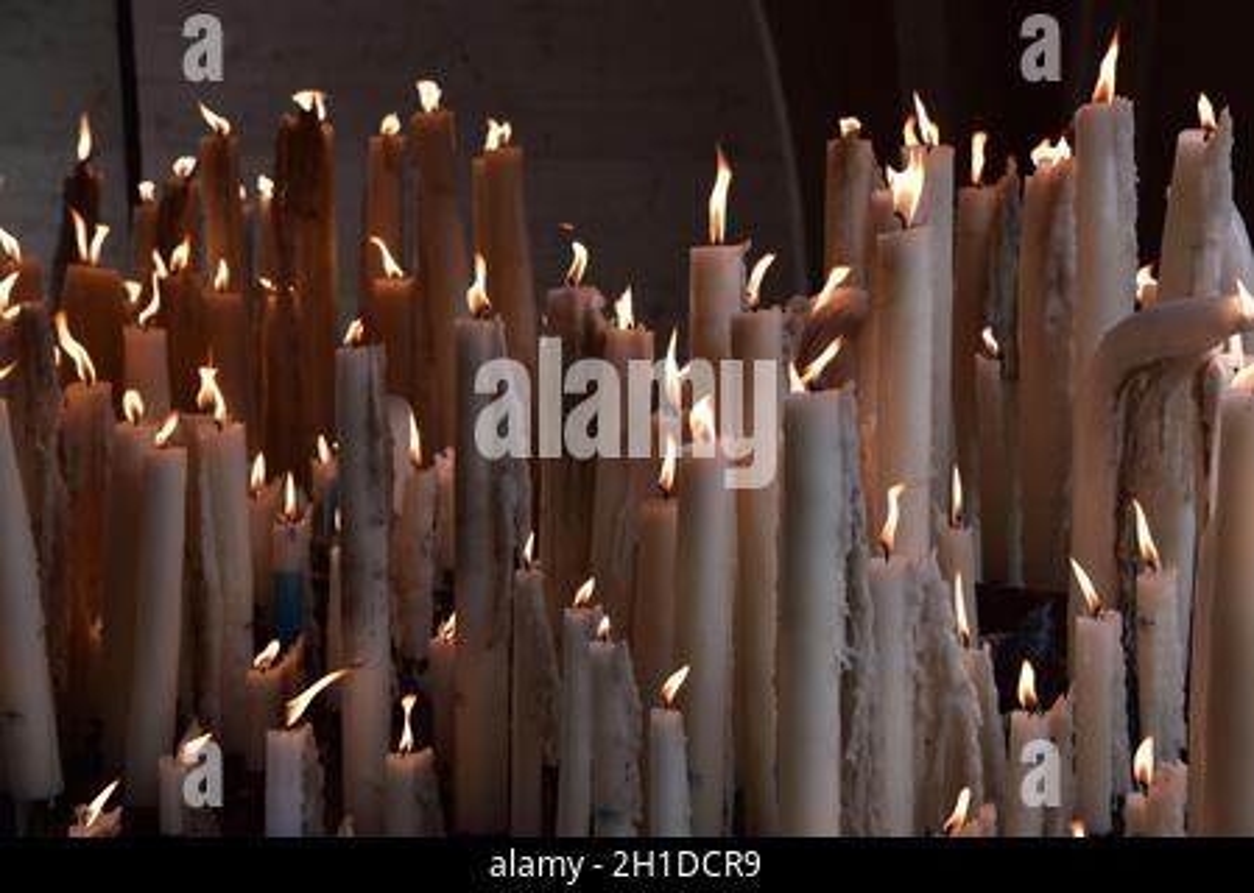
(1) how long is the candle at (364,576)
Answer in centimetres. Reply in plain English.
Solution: The object referred to as the candle at (364,576) is roughly 26cm long.
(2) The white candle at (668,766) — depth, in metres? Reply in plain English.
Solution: From the lens, the white candle at (668,766) is about 1.67m away.
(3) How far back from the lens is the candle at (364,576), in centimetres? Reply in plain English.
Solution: The candle at (364,576) is at a depth of 184cm.
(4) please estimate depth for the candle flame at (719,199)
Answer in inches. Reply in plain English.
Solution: Along the camera's viewing axis, the candle flame at (719,199) is 80in out.
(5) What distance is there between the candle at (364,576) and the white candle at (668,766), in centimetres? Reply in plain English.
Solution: From the candle at (364,576) to the white candle at (668,766) it is 25cm.
